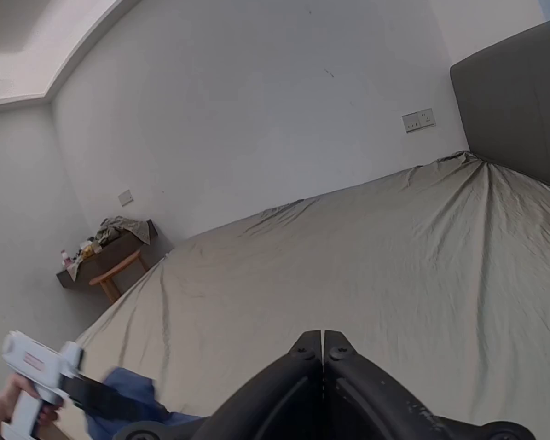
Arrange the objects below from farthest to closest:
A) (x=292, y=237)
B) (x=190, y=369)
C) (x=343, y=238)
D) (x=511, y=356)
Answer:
(x=292, y=237)
(x=343, y=238)
(x=190, y=369)
(x=511, y=356)

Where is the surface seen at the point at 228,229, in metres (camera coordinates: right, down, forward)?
(-0.297, 0.061, 1.637)

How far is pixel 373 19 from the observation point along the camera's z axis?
3.528 feet

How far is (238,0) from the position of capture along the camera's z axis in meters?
1.235

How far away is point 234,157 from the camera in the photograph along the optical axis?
1.603m

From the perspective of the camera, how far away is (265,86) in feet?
4.572

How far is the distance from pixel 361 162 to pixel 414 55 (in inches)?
27.26

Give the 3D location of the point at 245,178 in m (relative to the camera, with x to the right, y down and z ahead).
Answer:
(-0.192, -0.260, 1.636)

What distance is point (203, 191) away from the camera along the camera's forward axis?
175.7 cm

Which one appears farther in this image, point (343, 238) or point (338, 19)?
point (338, 19)

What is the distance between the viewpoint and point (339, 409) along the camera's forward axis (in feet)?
0.229

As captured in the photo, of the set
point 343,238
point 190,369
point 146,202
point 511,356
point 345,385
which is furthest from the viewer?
point 146,202

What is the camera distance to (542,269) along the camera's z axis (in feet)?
1.010

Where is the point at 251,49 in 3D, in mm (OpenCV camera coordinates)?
(-176, -990, 1332)

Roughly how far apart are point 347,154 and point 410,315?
1.142 metres

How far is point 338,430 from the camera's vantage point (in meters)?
0.071

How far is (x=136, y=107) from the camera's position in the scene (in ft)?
5.525

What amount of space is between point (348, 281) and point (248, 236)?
77.9 centimetres

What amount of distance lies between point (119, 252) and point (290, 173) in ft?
4.268

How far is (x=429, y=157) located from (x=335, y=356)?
1504 mm

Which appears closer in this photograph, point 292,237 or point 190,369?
point 190,369

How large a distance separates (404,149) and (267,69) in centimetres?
91.0

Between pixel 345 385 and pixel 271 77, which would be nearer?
pixel 345 385
